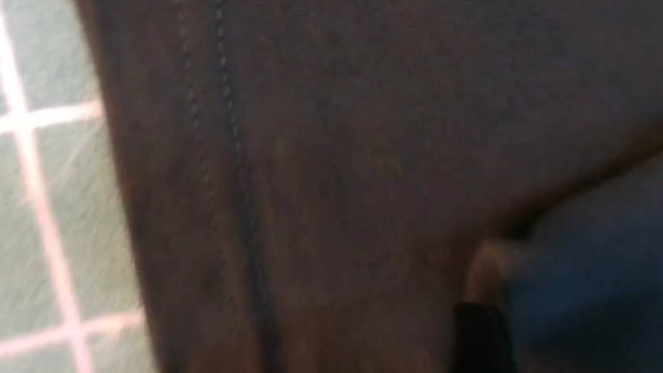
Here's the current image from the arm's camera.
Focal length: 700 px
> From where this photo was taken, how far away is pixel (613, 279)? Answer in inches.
5.8in
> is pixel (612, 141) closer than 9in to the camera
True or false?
true
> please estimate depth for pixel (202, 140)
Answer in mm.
129mm
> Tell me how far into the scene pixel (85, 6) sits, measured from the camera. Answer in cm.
12.0cm
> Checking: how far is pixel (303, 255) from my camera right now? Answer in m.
0.139m
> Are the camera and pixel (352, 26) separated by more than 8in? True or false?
false
